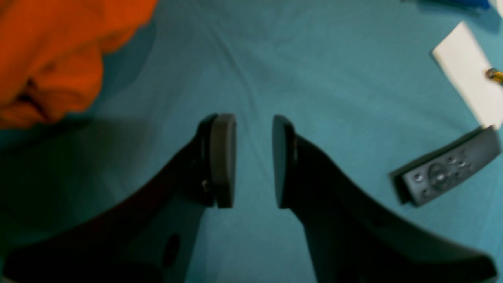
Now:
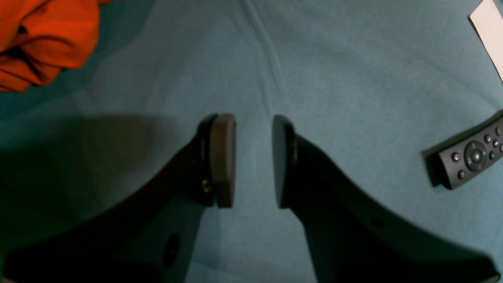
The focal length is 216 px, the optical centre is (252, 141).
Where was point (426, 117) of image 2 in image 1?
[392, 142]
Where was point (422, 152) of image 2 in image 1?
[389, 174]
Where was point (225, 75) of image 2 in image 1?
[211, 112]
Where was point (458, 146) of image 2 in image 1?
[422, 167]
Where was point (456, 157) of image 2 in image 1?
[419, 177]
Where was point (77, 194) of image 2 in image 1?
[80, 219]
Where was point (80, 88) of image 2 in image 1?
[85, 127]
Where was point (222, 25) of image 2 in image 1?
[208, 69]
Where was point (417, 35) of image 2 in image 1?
[381, 71]
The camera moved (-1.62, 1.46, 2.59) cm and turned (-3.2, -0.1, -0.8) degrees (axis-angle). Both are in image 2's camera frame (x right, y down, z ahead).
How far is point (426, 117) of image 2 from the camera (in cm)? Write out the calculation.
Same point in image 1: (392, 142)
Lens distortion: small
Corrected for the turn = (392, 142) rotated by (3.2, 0.1, 0.8) degrees = (393, 132)
Shift in x = 393 − 426 = -33 px
Pixels from centre = 393 − 252 = 141 px
Depth = (focal length × move right − pixels from centre × move ahead) ÷ shift = (216 × (-1.62) − 141 × 2.59) ÷ (-33) = (-349.92 − 365.19) ÷ (-33) = -715.11 ÷ (-33) = 21.7 cm
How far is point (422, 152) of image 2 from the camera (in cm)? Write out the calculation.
Same point in image 1: (389, 174)
Lens distortion: small
Corrected for the turn = (389, 174) rotated by (3.2, 0.1, 0.8) degrees = (388, 164)
Shift in x = 388 − 422 = -34 px
Pixels from centre = 388 − 252 = 136 px
Depth = (focal length × move right − pixels from centre × move ahead) ÷ shift = (216 × (-1.62) − 136 × 2.59) ÷ (-34) = (-349.92 − 352.24) ÷ (-34) = -702.16 ÷ (-34) = 20.7 cm
